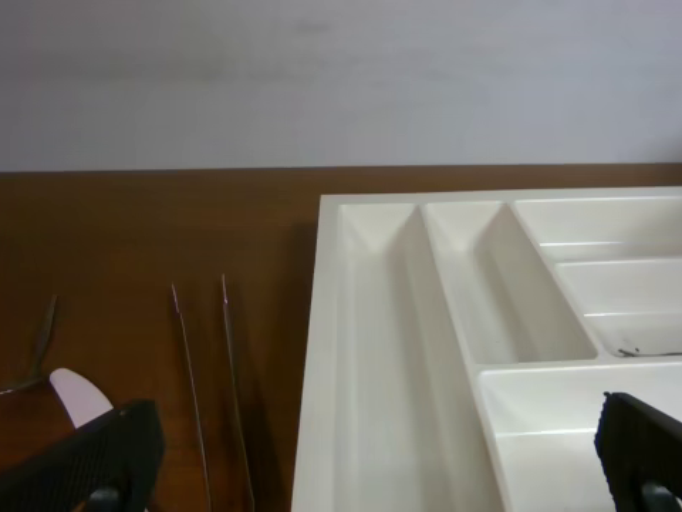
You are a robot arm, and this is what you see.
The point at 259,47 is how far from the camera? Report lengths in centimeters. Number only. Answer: 54.8
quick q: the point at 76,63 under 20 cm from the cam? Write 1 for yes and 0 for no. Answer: 0
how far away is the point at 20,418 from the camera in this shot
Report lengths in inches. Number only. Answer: 12.0
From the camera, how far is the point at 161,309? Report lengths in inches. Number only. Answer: 15.2
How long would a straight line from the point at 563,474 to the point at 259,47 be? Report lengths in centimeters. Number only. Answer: 52.2
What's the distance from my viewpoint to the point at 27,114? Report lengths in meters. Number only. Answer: 0.605
